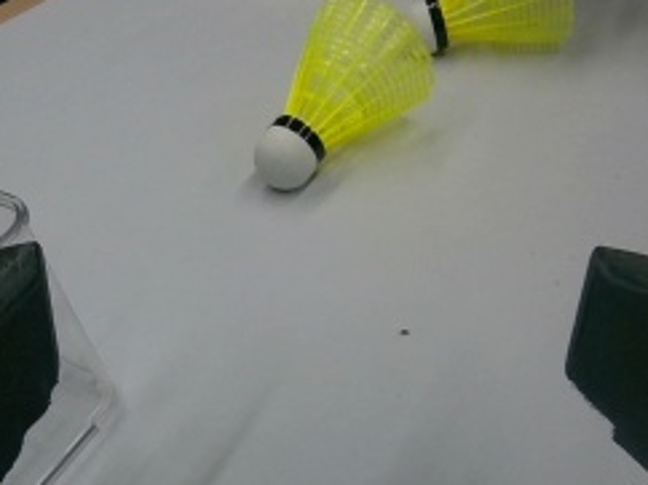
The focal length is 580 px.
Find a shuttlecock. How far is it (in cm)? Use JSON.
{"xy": [362, 73], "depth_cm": 24.1}
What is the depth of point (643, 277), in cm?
7.7
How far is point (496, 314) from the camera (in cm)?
19.3
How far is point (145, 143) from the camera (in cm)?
29.5
